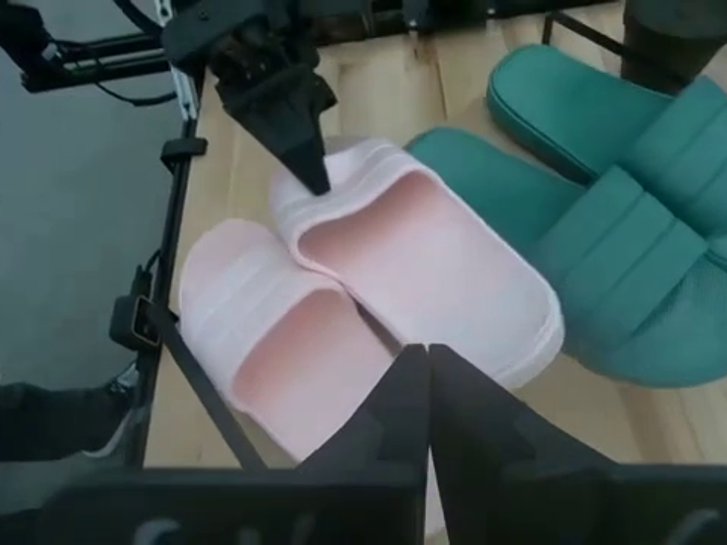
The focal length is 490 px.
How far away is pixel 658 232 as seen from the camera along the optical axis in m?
0.28

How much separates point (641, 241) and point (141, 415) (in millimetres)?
471

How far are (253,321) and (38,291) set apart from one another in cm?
178.4

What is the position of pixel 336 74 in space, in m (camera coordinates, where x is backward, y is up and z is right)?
(-0.685, 0.275, -0.036)

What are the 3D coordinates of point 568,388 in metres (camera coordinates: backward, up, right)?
(-0.439, -0.106, 0.188)

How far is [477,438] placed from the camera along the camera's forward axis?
0.223ft

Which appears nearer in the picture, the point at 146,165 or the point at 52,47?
the point at 52,47

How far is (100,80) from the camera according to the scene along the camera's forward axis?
79.8 centimetres

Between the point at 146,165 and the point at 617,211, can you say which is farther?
the point at 146,165

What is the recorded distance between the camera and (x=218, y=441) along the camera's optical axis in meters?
0.47

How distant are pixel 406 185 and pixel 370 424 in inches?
9.95

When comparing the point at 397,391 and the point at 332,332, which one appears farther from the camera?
the point at 332,332

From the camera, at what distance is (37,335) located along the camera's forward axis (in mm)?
1639

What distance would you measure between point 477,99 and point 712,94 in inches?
13.20

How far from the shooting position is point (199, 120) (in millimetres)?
689

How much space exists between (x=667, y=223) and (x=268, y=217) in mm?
423

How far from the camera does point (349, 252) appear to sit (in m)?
0.31

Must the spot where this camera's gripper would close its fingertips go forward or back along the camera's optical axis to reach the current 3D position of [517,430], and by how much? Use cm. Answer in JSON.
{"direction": "back", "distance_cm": 4.2}

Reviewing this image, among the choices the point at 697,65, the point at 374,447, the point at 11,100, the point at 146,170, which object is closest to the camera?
the point at 374,447

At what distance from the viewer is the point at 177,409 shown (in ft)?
1.62

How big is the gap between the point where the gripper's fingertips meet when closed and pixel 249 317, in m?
0.20

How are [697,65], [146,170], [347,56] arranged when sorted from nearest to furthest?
[697,65] → [347,56] → [146,170]

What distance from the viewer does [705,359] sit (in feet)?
0.90

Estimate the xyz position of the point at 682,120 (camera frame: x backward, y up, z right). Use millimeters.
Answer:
(-306, 98, 206)

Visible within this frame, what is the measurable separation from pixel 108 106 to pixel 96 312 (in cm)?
99.0

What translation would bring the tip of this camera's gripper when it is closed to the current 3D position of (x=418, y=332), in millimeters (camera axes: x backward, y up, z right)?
(-166, -14, 16)

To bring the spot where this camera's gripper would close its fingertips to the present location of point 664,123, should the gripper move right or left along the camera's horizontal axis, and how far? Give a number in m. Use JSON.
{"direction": "right", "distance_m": 0.181}
